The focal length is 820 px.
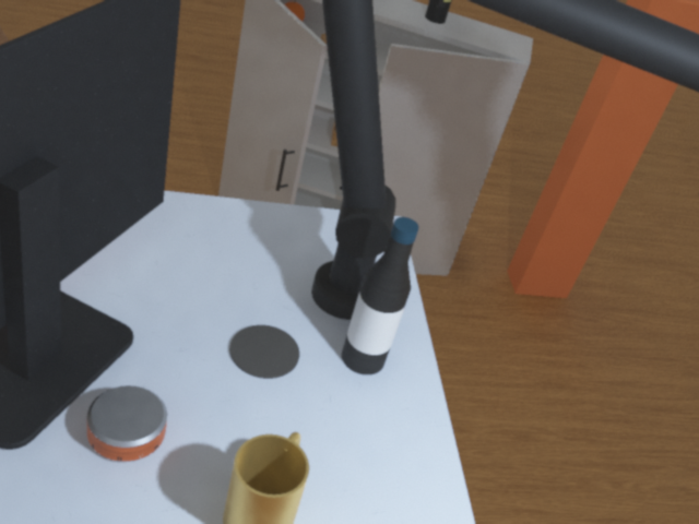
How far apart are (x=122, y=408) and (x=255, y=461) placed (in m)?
0.17

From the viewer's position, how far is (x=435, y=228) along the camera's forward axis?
2.55m

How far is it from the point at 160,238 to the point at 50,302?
293 mm

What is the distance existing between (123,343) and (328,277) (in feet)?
0.96

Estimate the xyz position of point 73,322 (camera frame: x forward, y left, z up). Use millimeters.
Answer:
(1034, 341, -75)

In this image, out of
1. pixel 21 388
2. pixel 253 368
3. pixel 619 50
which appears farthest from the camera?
pixel 253 368

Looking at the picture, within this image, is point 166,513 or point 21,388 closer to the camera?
point 166,513

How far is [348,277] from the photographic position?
1126 mm

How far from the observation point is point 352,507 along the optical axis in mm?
927

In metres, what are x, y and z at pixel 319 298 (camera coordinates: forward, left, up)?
(1.148, 0.042, -0.051)

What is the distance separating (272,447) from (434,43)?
1.79m

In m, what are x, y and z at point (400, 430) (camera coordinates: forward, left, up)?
(1.024, -0.063, -0.210)

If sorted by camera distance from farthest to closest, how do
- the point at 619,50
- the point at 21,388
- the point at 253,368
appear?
the point at 253,368, the point at 21,388, the point at 619,50

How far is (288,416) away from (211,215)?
0.39m

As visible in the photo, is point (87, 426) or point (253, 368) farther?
point (253, 368)

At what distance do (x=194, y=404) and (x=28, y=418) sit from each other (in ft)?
0.60

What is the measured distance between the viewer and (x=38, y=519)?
84.3 cm

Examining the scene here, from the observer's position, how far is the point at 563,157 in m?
2.45

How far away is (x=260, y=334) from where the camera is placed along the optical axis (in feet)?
3.58

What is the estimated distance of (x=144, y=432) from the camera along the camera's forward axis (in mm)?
904

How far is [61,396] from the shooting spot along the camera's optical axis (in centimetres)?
94.8

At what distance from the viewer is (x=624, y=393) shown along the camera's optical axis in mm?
2451
